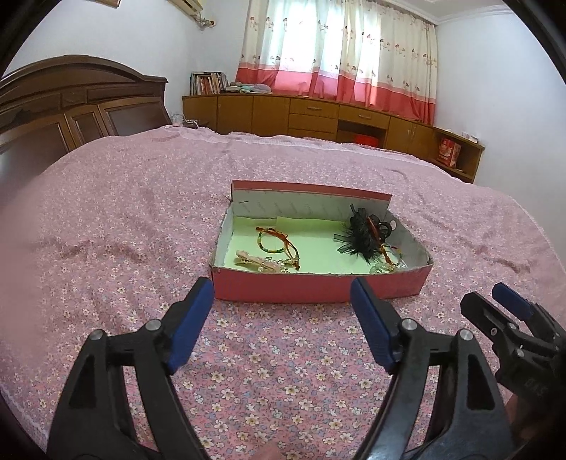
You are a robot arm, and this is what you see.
Question: Give a pixel on the black feathered hairpiece, and its distance along the optical axis in mm. Format: JSON
Answer: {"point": [364, 235], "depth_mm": 316}

Question: Can you see a bed? Format: JSON
Answer: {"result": true}

Question: Roughly how far is pixel 331,188 from pixel 140,237 in the actual scene in mm? Format: JSON
Answer: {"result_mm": 313}

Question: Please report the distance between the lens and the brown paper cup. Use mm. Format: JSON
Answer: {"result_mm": null}

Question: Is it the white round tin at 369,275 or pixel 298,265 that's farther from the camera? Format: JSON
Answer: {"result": null}

Question: Point to any box, then give the depth in mm. Format: JSON
Answer: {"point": [318, 287], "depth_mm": 215}

Question: I'm trying to figure out if pixel 417,107 or pixel 223,371 is closer to the camera. Which? Format: JSON
Answer: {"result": "pixel 223,371"}

